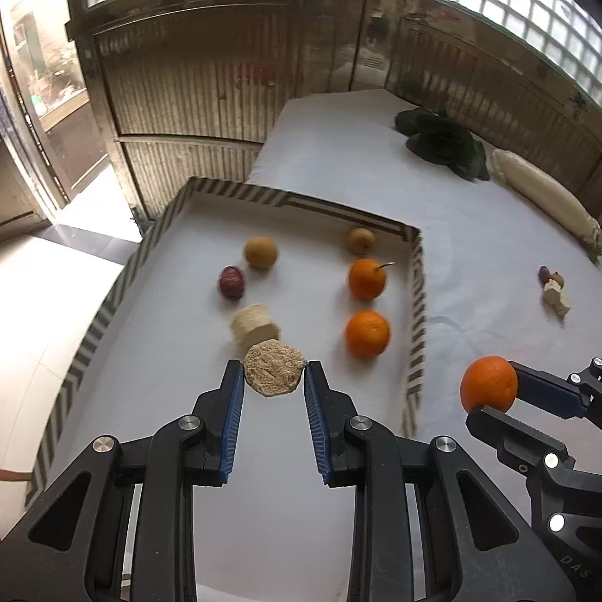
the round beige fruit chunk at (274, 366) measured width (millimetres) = 25
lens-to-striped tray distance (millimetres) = 245
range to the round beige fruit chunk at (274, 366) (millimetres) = 118
